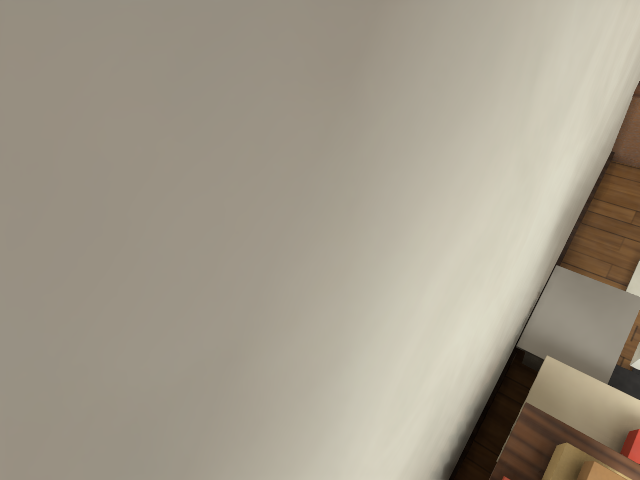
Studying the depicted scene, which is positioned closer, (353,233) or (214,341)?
(214,341)

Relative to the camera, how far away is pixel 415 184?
31.9cm

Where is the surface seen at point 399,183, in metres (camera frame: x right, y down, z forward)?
(0.055, -0.039, 0.295)

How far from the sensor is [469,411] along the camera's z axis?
4.927ft

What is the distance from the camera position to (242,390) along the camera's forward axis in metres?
0.234

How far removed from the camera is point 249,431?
258 mm

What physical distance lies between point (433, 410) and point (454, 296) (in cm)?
34.8

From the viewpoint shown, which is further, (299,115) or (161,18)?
(299,115)

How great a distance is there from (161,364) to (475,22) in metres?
0.289

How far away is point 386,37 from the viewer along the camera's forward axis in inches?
8.47

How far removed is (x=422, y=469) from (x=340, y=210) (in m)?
1.011

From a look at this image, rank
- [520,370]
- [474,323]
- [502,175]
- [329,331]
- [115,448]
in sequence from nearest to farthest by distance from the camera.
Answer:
1. [115,448]
2. [329,331]
3. [502,175]
4. [474,323]
5. [520,370]

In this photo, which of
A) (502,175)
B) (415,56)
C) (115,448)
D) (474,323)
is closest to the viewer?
(115,448)

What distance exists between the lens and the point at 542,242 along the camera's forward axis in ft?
4.190

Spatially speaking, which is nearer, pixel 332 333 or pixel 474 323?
pixel 332 333

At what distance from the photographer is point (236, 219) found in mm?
178

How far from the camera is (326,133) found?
0.206m

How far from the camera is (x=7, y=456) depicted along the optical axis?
5.34 inches

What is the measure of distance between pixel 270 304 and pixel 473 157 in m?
0.276

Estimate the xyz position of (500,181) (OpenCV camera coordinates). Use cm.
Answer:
(22.5, -7.3, 53.6)

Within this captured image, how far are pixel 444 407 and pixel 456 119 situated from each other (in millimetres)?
768

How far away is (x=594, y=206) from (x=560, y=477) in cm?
185.5

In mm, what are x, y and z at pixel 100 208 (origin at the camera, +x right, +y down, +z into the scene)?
(-66, -9, 129)
